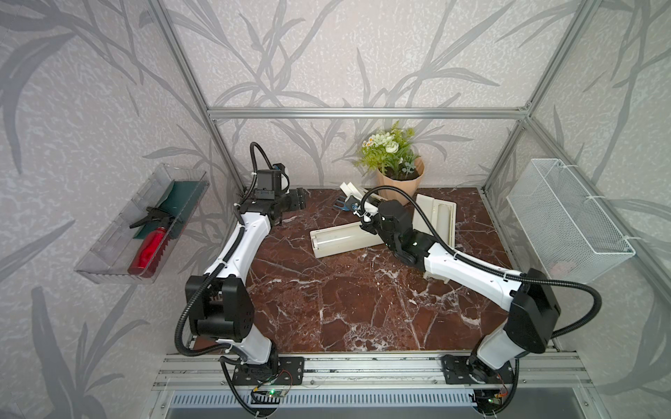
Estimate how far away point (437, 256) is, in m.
0.55
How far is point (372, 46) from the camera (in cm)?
81.7
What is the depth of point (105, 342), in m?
0.59
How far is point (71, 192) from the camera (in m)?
0.52
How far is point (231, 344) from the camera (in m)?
0.51
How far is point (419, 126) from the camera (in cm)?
103.3
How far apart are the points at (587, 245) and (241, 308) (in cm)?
77.0
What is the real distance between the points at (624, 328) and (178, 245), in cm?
114.9
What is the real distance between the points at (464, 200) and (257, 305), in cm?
97.1
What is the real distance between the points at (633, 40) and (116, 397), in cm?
152.3
